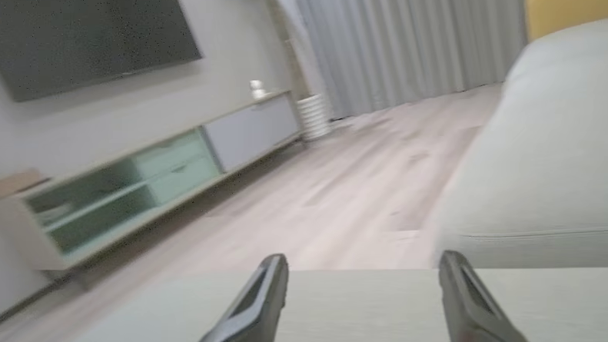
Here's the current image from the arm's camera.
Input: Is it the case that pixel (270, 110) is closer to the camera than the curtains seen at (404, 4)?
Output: Yep
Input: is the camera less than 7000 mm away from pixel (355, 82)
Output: Yep
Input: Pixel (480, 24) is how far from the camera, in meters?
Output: 3.11
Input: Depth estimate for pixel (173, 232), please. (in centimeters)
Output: 226
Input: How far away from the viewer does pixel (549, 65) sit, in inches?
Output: 47
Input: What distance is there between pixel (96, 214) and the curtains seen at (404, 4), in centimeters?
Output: 287
